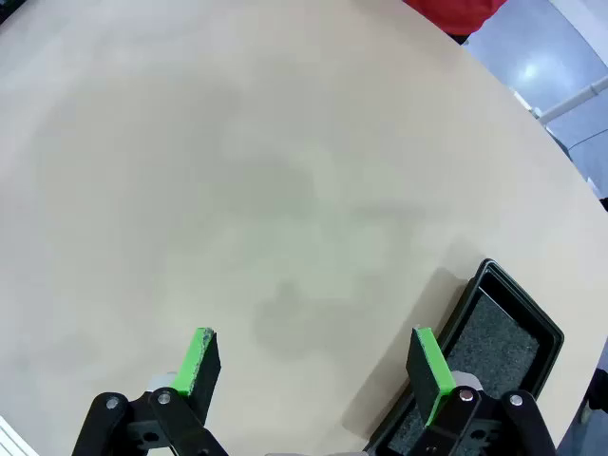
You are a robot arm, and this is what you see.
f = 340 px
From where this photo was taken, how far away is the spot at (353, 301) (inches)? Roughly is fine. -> 10
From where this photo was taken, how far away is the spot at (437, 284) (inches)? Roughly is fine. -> 11
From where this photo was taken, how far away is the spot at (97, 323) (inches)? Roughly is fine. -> 9
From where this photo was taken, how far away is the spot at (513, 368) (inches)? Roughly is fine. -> 10
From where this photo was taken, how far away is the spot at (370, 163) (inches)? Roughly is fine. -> 11
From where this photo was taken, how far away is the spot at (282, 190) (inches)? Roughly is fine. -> 10
